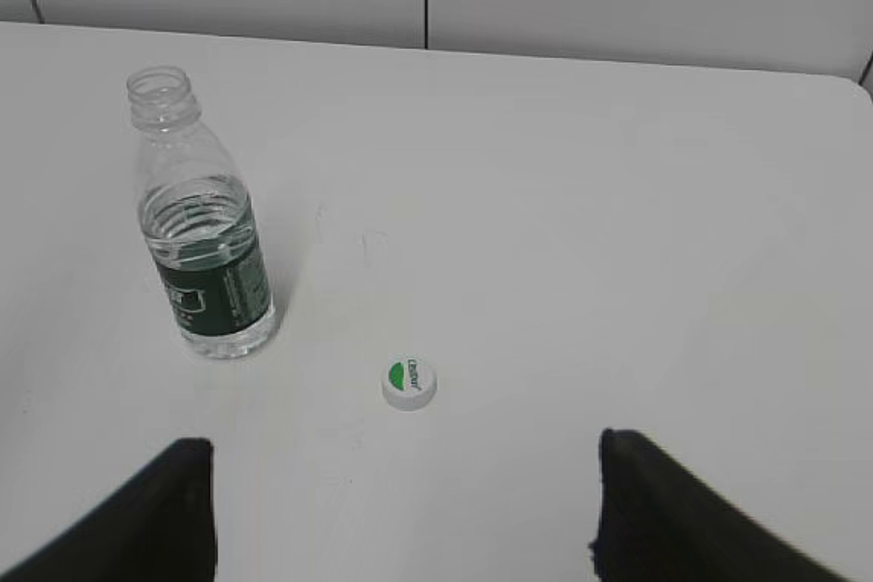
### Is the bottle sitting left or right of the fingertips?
left

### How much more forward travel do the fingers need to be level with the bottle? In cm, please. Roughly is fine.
roughly 27 cm

